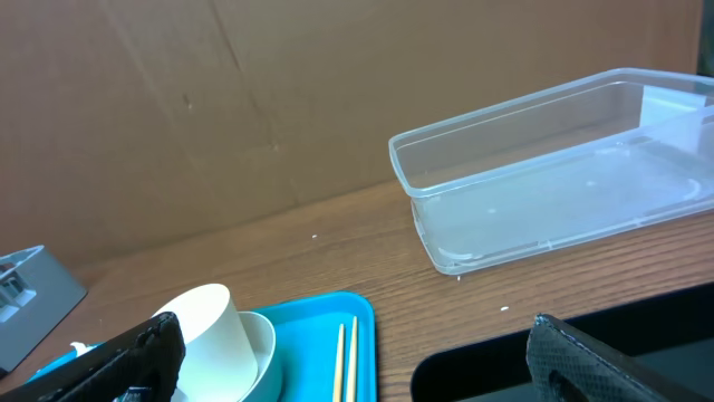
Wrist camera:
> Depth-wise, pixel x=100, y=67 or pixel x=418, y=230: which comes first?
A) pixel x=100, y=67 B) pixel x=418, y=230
B)
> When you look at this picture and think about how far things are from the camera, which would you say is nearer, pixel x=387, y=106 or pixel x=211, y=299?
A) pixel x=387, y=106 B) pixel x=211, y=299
B)
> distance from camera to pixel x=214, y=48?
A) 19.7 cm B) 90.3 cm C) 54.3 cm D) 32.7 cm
C)
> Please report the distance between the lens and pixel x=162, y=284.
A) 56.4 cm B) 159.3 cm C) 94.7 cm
A)
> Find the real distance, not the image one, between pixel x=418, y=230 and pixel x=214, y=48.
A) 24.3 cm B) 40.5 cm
B)
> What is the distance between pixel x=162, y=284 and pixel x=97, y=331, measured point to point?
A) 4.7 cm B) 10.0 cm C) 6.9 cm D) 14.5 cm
B)
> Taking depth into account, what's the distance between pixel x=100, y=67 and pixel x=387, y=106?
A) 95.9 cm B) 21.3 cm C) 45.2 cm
C)
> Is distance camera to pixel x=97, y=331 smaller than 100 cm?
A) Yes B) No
A)
